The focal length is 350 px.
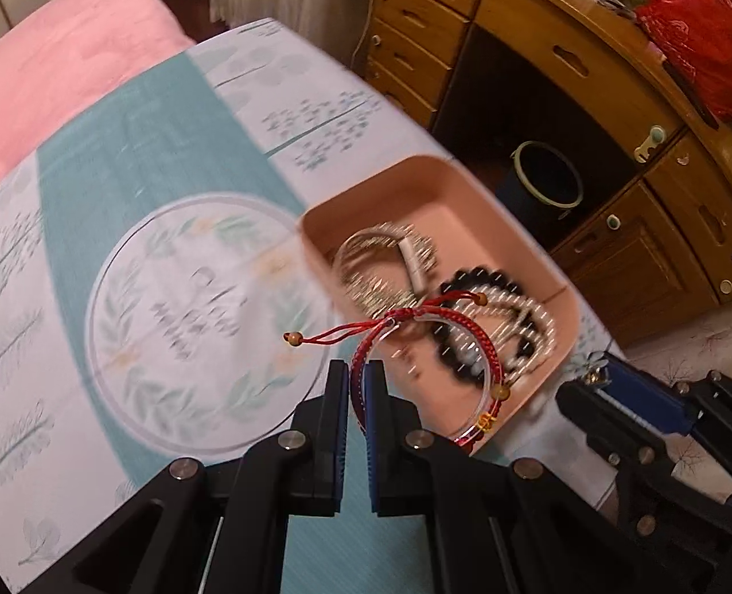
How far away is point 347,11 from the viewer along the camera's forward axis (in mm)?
843

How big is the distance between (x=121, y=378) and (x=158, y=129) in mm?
243

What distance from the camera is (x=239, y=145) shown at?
28.4cm

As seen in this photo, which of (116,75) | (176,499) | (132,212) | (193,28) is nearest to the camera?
(176,499)

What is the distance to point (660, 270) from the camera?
577mm

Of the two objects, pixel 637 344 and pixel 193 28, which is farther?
pixel 193 28

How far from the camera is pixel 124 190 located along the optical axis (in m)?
0.258

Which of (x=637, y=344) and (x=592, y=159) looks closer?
(x=637, y=344)

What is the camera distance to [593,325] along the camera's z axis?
0.267 meters

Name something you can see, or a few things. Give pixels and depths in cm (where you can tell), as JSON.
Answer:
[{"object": "patterned cloth", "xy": [166, 269], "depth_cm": 24.1}, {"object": "red braided bracelet", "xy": [424, 327]}]

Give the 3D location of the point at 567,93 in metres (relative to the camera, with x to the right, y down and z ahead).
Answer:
(0.418, -0.408, 0.550)

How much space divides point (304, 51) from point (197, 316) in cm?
32.4

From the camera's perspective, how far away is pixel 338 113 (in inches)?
12.13

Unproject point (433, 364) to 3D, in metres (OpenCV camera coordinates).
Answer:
(0.047, 0.048, 0.240)

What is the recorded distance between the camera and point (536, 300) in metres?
0.251

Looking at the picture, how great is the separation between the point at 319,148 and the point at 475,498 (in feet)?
0.964

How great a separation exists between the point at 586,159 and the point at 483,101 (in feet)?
1.226

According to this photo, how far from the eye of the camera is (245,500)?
2.38 inches
